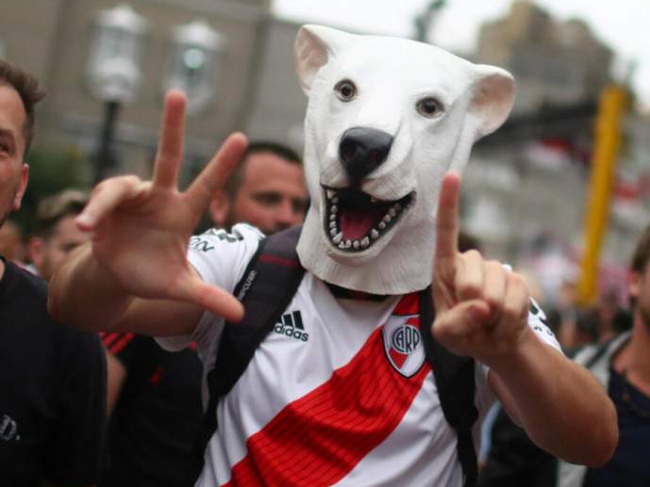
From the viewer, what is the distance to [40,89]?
2.87 m

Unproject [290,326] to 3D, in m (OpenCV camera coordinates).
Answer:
(-0.08, 0.20, 2.38)

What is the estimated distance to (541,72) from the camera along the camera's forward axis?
1382 inches

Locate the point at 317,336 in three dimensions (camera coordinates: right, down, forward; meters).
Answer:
(-0.02, 0.22, 2.36)

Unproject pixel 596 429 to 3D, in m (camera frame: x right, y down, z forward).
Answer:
(0.58, 0.39, 2.13)

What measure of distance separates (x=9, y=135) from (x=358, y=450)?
4.08ft

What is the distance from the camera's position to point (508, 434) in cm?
350

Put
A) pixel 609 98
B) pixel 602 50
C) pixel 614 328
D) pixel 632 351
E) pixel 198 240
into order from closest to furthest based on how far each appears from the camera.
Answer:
pixel 198 240 < pixel 632 351 < pixel 614 328 < pixel 609 98 < pixel 602 50

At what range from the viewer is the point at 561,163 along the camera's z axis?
29.5 meters

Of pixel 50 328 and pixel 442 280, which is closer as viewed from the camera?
pixel 442 280

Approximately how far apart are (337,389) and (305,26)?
0.99 m

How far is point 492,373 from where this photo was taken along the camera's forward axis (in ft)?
7.40

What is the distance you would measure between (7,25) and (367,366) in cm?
2412

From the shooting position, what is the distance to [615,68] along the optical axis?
40.4ft

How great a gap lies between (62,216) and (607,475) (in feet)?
8.27

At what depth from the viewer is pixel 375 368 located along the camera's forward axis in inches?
91.5

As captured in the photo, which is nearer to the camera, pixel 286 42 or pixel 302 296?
pixel 302 296

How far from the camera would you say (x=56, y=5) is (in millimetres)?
25195

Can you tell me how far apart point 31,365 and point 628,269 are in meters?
2.50

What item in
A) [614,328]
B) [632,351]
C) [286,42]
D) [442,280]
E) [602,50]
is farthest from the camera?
[602,50]

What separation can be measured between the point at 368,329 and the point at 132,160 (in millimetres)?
25060

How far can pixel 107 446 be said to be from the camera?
3.18 meters

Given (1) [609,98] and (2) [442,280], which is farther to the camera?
(1) [609,98]
